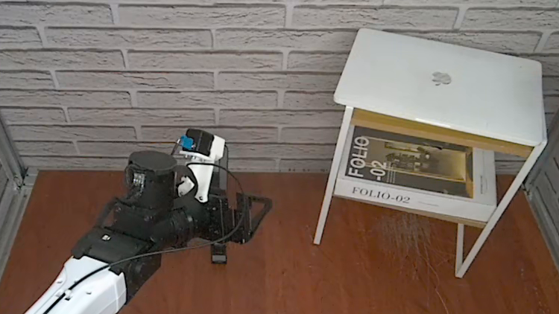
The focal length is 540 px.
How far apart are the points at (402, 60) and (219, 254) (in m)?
0.497
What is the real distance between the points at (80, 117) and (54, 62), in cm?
13.8
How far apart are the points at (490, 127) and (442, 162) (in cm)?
19.4
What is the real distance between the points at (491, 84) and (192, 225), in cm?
54.9
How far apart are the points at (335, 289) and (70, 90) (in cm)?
67.1
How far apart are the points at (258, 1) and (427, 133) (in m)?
0.388
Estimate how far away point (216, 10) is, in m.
0.971
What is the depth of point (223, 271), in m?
1.051
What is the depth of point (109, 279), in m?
0.553
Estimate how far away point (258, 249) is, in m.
1.095
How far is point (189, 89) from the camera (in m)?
1.098
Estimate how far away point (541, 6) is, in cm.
96.0
